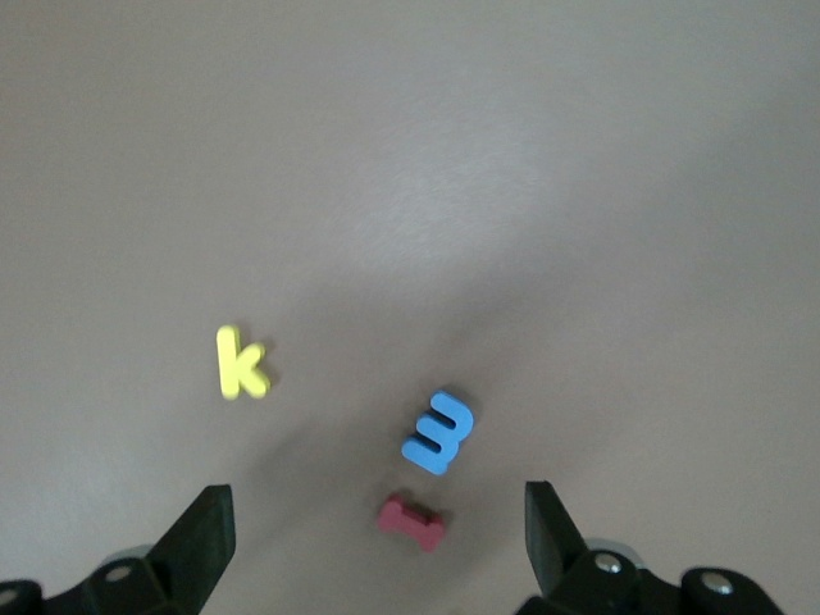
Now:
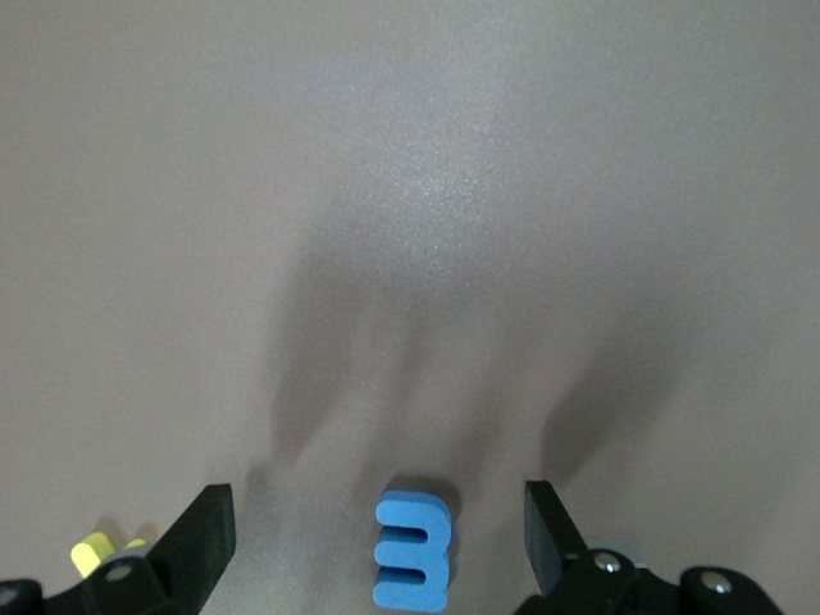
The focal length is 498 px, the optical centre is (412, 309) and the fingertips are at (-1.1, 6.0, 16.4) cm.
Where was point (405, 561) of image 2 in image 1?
[435, 436]
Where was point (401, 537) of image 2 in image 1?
[439, 421]
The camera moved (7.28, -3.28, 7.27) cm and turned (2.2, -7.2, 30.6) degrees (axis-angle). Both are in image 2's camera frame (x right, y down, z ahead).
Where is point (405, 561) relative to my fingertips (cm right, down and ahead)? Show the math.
In image 1: (435, 436)
Lens distortion: small
Corrected for the turn = (435, 436) rotated by (-2.2, 7.2, -30.6) degrees = (565, 412)
Parallax in x = 565 - 405 = 160 px
Pixels from centre = 565 - 412 = 153 px
Depth = (focal length * move right - pixels from centre * move ahead) / parallax = (498 * 7.28 - 153 * 7.27) / 160 = (3625.44 - 1112.31) / 160 = 2513.13 / 160 = 15.7 cm
Right of the camera = (x - centre x) * depth / focal length = (405 - 412) * 15.7 / 498 = -0.2 cm
Down from the camera = (y - centre y) * depth / focal length = (561 - 309) * 15.7 / 498 = 7.9 cm
Offset = (right, down, depth) - fingertips = (-0.2, 7.9, 15.7) - (-1.1, 6.0, 16.4) = (0.9, 1.9, -0.7) cm
Would closing now pinch that exact spot? no
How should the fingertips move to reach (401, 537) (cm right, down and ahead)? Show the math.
In image 1: (439, 421)
Lens distortion: small
Corrected for the turn = (439, 421) rotated by (-2.2, 7.2, -30.6) degrees = (561, 396)
Parallax in x = 561 - 401 = 160 px
Pixels from centre = 561 - 412 = 149 px
Depth = (focal length * move right - pixels from centre * move ahead) / parallax = (498 * 7.28 - 149 * 7.27) / 160 = (3625.44 - 1083.23) / 160 = 2542.21 / 160 = 15.9 cm
Right of the camera = (x - centre x) * depth / focal length = (401 - 412) * 15.9 / 498 = -0.4 cm
Down from the camera = (y - centre y) * depth / focal length = (537 - 309) * 15.9 / 498 = 7.3 cm
Offset = (right, down, depth) - fingertips = (-0.4, 7.3, 15.9) - (-1.1, 6.0, 16.4) = (0.7, 1.3, -0.5) cm
Would closing now pinch that exact spot? maybe
